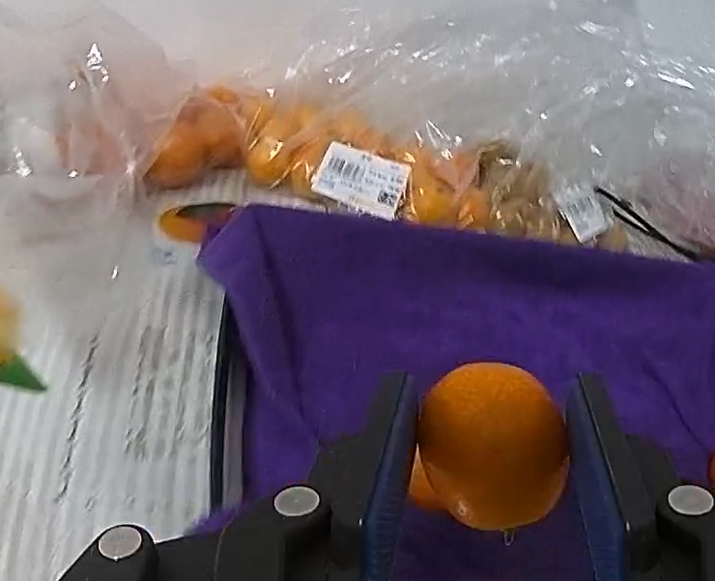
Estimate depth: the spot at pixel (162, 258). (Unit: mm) 317 mm.
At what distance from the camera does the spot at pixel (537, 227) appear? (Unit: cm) 37.9 cm.
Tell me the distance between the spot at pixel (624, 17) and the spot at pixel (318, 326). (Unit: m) 0.347 m.
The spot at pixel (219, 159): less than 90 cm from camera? Yes.
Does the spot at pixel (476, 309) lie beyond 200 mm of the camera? Yes.
